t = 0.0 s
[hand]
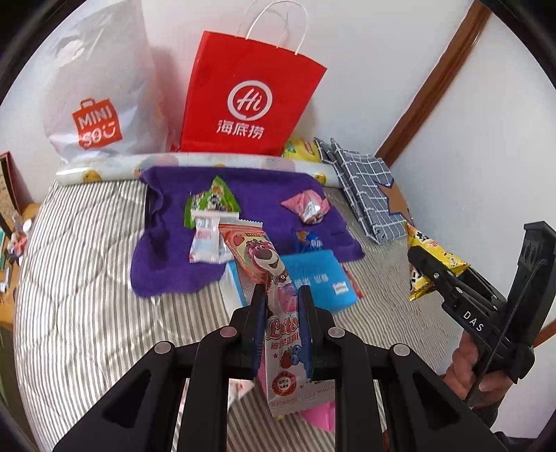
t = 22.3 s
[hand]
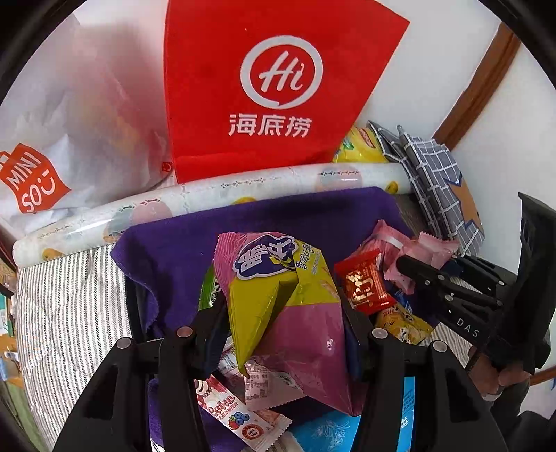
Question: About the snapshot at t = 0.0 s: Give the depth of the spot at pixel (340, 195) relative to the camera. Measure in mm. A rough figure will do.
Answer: 541

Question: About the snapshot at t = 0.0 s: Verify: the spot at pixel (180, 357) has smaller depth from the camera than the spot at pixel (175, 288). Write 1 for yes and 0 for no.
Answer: 1

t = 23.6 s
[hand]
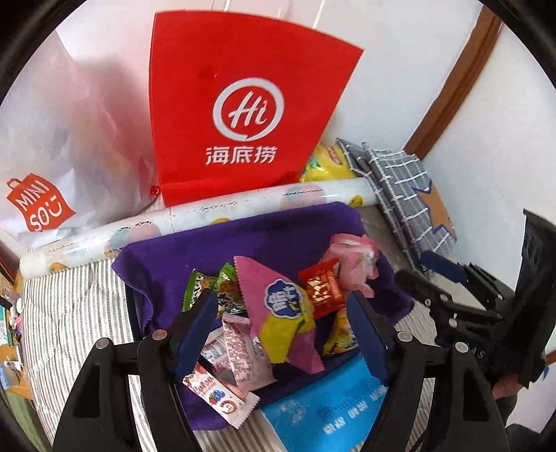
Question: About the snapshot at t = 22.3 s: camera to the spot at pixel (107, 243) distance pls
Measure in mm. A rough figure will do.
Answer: 172

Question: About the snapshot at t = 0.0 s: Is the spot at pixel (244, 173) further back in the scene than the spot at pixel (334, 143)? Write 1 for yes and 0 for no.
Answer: 0

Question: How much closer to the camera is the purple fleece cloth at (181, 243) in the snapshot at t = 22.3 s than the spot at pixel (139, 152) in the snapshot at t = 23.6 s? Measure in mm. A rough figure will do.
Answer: 49

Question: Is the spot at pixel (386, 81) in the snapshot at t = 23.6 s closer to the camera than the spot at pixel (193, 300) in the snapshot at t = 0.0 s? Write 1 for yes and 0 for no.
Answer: 0

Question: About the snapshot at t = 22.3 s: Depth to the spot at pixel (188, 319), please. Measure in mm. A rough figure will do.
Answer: 171

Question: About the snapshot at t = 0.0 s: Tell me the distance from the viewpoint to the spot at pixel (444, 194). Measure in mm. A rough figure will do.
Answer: 543

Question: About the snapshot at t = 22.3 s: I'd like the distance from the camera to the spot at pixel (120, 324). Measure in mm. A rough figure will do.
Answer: 151

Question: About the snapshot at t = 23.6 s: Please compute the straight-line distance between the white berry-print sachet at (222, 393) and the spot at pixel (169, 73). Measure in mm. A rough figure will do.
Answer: 294

